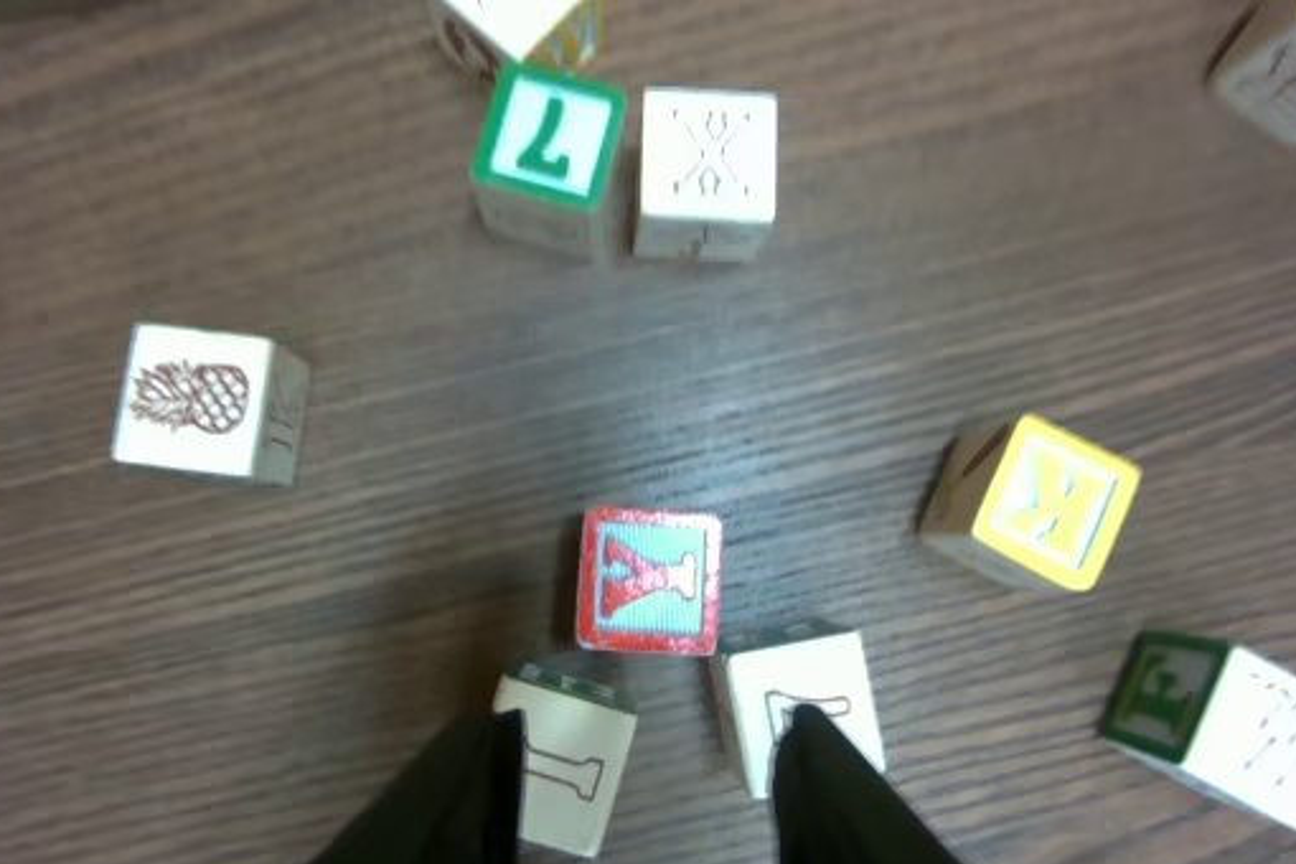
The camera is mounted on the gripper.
The green-faced cube at (552, 135): how wide in cm? Format: JSON
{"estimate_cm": 2.9}
